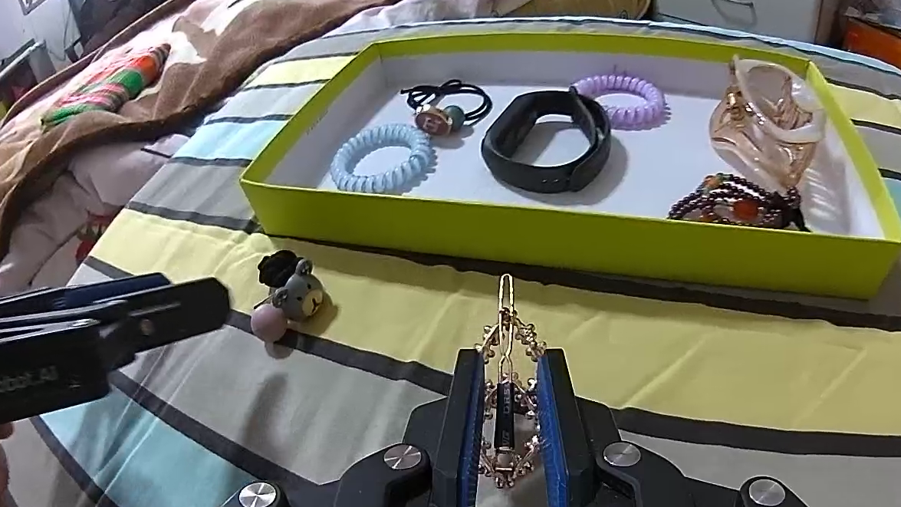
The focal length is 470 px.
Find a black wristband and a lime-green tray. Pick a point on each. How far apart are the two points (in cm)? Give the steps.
Black wristband: pixel (519, 117), depth ≈ 21.9 cm
Lime-green tray: pixel (524, 235), depth ≈ 16.5 cm
Difference in the image plane ≈ 5.7 cm
Depth difference = 21.9 - 16.5 = 5.4 cm
Distance = √(difference in the image plane² + depth difference²) = √(5.7² + 5.4²) = 7.9 cm
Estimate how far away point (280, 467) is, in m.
0.132
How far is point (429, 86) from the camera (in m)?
0.278
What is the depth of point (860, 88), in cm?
25.4
